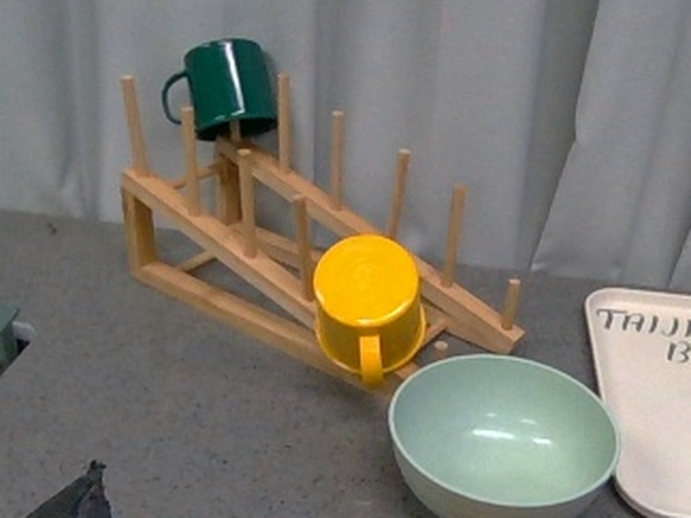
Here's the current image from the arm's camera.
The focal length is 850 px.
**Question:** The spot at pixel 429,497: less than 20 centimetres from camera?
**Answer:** No.

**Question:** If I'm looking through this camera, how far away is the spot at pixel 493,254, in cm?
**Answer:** I'd estimate 75.7 centimetres.

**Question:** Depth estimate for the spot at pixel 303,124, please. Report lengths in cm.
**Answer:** Around 72.9 centimetres.

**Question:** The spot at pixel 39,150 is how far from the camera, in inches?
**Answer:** Roughly 31.3 inches.

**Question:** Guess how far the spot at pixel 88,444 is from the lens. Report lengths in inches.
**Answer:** 21.6 inches from the camera.

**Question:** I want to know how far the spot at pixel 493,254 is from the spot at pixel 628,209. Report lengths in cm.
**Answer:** 12.0 centimetres

